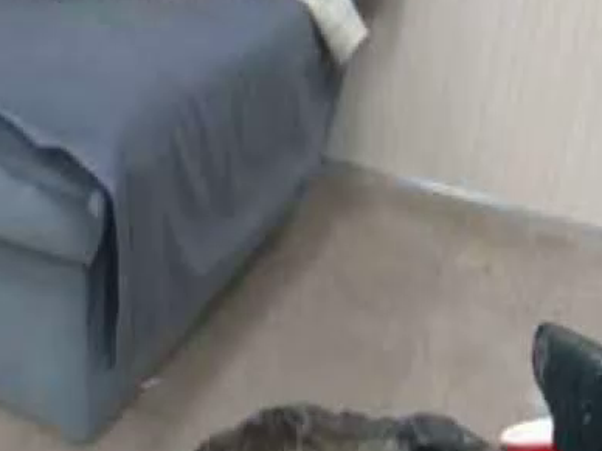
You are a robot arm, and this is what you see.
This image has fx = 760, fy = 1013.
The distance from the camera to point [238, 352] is 932mm.
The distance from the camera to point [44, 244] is 660mm.
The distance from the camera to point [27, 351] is 732mm.
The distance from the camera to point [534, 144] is 1296mm.
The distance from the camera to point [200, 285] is 815mm.
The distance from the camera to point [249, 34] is 904mm.
